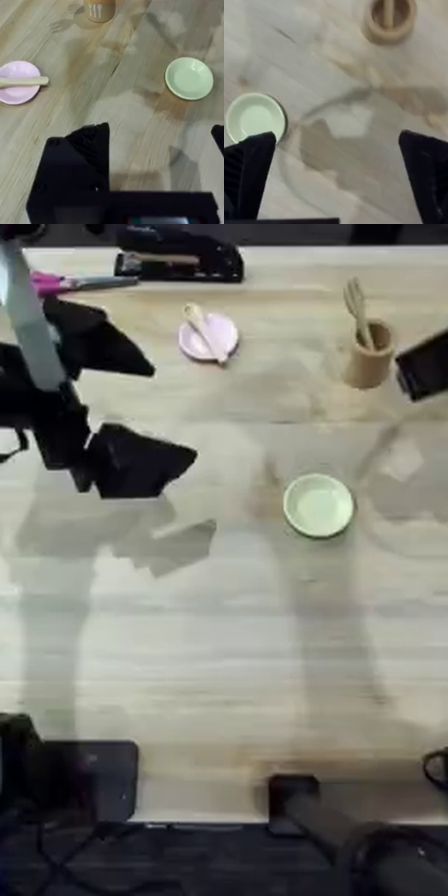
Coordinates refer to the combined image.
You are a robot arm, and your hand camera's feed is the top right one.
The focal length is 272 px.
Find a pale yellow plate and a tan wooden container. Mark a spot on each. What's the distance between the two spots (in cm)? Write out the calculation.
Pale yellow plate: at (255, 118), depth ≈ 36.9 cm
Tan wooden container: at (390, 18), depth ≈ 30.9 cm
Offset across the image ≈ 20.4 cm
Depth offset = 36.9 - 30.9 = 6.0 cm
Straight-line distance = √(offset across the image² + depth offset²) = √(20.4² + 6.0²) = 21.3 cm
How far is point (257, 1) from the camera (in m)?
0.36
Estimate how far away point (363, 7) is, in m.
0.36
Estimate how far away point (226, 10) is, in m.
0.36
